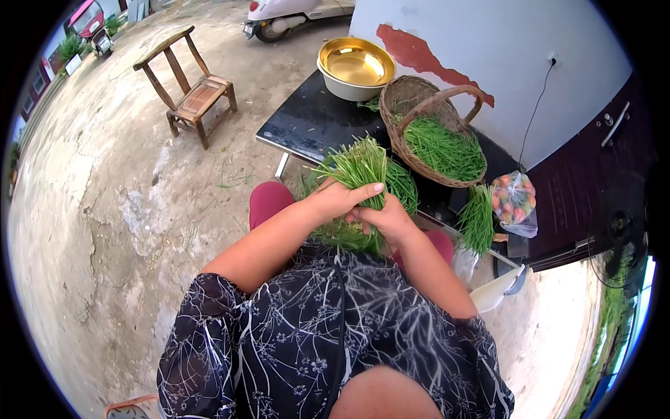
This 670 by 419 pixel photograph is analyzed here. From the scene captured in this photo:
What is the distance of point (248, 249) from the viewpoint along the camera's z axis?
0.30 meters

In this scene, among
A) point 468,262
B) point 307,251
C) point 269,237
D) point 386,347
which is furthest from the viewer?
point 468,262

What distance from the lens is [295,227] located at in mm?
309

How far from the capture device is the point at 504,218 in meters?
0.63

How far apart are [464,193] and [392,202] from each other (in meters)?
0.54

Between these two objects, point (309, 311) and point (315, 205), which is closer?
point (309, 311)

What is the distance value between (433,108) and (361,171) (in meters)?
0.66

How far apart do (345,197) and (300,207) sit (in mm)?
68

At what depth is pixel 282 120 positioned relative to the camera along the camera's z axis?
0.71m

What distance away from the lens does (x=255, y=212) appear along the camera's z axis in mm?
580

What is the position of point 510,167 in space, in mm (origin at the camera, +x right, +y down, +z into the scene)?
(1135, -252, 1016)

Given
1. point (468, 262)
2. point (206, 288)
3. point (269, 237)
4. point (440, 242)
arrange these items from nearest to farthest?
point (206, 288) → point (269, 237) → point (440, 242) → point (468, 262)

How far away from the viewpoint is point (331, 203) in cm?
31.8

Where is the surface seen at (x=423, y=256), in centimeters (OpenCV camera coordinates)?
(14.8, 8.2, 32.9)

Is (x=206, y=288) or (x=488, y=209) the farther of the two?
(x=488, y=209)

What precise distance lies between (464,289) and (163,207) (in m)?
1.41

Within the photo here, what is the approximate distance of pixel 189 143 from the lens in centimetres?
110.2

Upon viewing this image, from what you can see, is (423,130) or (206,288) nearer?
(206,288)

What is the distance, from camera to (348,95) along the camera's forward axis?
80.3cm

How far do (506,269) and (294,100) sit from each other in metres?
1.53

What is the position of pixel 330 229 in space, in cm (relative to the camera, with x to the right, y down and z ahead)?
(-1.8, 10.6, 101.8)

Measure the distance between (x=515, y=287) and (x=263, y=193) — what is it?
163.9 centimetres

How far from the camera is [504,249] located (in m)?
0.73
